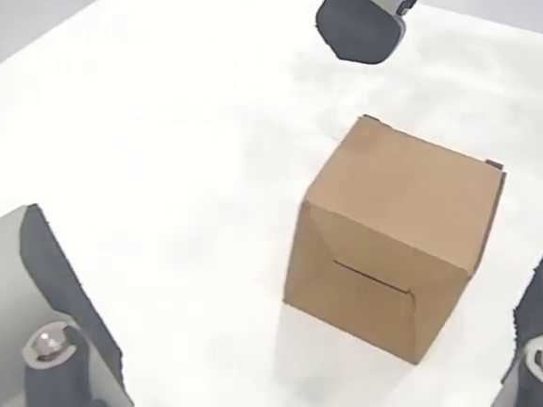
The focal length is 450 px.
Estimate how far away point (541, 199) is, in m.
0.352
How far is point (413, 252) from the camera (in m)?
0.191
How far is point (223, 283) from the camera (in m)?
0.260
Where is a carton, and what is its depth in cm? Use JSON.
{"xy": [398, 235], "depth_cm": 19.3}
